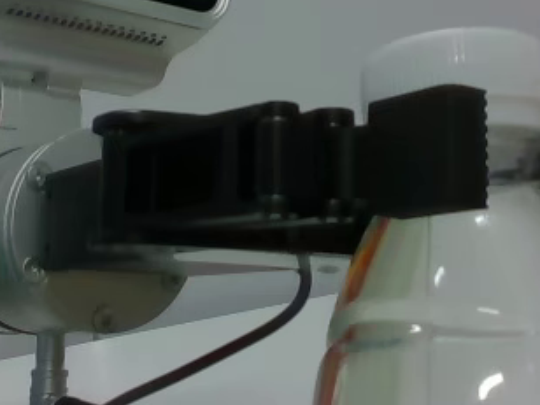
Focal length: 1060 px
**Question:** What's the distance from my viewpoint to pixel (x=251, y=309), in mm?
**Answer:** Around 802 millimetres.

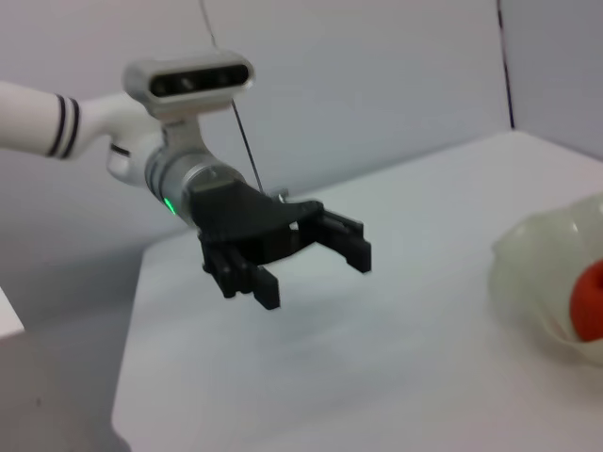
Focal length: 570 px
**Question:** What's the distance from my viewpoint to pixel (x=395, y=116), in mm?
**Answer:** Around 860 millimetres.

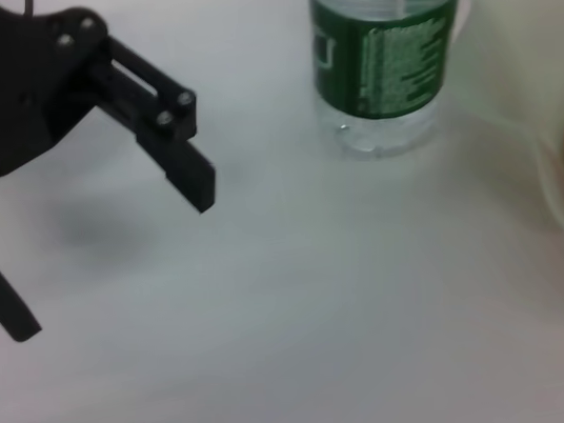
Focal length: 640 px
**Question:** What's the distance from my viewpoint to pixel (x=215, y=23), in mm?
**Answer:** Around 360 millimetres.

